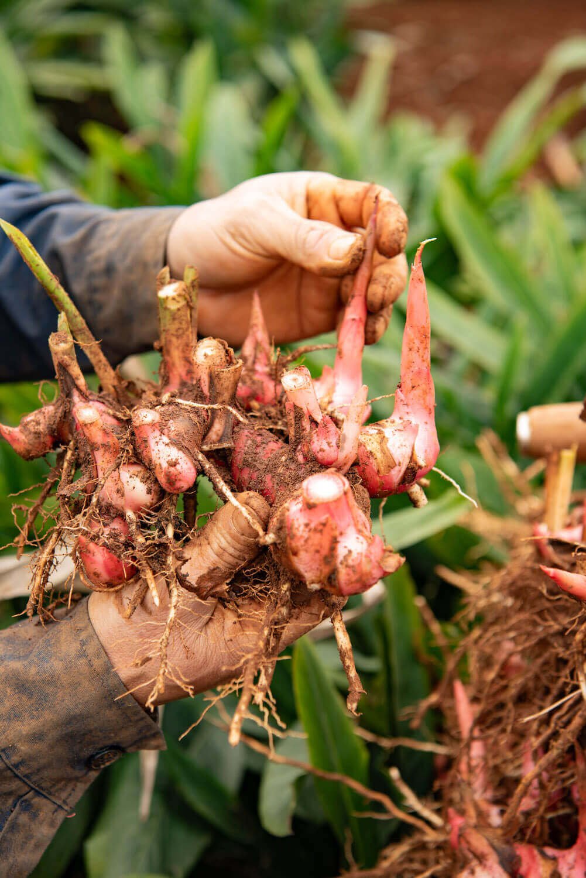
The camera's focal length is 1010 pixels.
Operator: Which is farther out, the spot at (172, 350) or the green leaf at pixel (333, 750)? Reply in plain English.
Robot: The green leaf at pixel (333, 750) is farther.
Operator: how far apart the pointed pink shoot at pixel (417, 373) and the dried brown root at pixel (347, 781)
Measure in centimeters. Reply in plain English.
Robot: 25.8 cm or so.
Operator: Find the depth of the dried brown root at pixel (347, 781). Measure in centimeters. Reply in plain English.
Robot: Roughly 61.7 cm.
